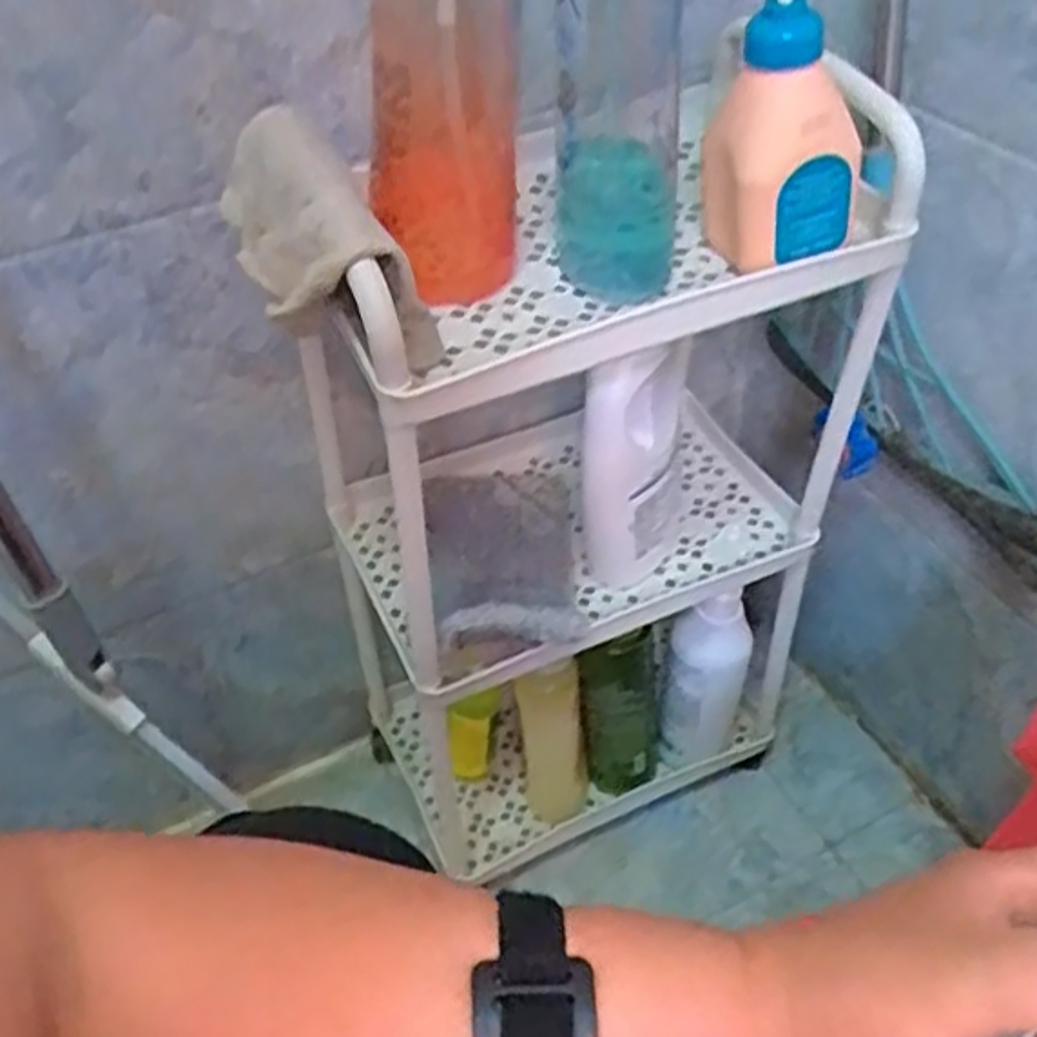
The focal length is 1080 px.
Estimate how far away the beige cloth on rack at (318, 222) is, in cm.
52.0
